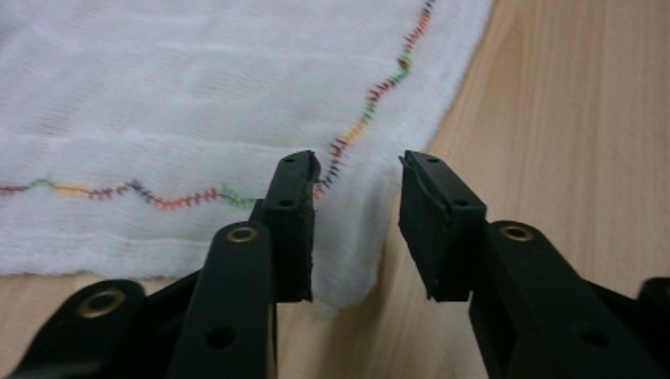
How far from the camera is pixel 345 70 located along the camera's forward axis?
144mm

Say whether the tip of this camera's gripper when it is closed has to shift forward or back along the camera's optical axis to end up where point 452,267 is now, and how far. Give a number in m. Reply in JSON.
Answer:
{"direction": "back", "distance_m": 0.032}

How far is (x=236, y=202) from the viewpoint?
0.11 metres

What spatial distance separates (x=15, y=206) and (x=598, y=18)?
25.0 cm

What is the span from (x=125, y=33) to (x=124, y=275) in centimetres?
10.8

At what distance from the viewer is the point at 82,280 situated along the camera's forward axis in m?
0.10

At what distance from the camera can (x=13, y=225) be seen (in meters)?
0.11

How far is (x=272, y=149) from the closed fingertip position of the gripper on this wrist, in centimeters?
3.7

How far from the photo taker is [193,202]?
0.12m

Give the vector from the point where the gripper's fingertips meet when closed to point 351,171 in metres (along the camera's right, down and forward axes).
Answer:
(-0.004, -0.008, 0.004)

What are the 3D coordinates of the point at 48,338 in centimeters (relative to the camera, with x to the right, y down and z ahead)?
(-4.1, 2.1, 4.9)

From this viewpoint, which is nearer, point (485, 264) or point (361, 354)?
point (485, 264)

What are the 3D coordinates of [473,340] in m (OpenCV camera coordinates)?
(0.044, 0.048, 0.109)

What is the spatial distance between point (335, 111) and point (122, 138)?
0.255 ft

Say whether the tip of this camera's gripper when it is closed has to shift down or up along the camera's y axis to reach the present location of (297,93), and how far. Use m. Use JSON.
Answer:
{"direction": "up", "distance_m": 0.041}

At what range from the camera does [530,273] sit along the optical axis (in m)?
0.06

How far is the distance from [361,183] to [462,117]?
5.6 cm

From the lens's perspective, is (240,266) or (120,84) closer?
(240,266)

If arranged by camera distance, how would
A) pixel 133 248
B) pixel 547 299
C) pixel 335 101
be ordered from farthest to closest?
pixel 335 101, pixel 133 248, pixel 547 299

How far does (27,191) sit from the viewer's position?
0.11 meters

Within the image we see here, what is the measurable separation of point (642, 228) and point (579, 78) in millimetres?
66

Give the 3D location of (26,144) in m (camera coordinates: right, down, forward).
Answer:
(-0.109, -0.016, 0.120)

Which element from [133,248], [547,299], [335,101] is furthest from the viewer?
[335,101]

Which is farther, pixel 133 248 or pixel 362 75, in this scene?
pixel 362 75

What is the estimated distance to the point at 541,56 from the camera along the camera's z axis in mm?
150

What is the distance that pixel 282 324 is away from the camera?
10.9 cm

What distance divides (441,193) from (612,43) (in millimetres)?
141
